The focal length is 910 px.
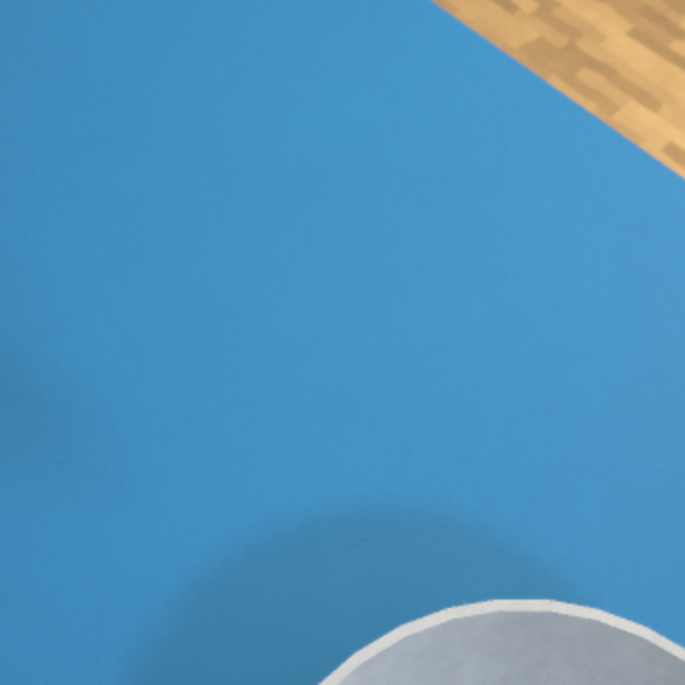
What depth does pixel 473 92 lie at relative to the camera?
0.40 meters

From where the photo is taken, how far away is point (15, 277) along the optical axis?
34.2cm

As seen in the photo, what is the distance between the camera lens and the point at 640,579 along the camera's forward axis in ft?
0.98

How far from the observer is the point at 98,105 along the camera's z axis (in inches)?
15.11

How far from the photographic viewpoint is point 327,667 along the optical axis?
0.28m

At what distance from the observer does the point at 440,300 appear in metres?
0.35

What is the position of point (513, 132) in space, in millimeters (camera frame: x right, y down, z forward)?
(74, -91, 391)

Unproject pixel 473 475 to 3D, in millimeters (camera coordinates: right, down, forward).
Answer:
(46, 47, 314)

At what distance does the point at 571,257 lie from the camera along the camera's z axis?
361 mm

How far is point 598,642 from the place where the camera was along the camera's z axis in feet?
0.82

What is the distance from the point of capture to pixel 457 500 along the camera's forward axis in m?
0.31
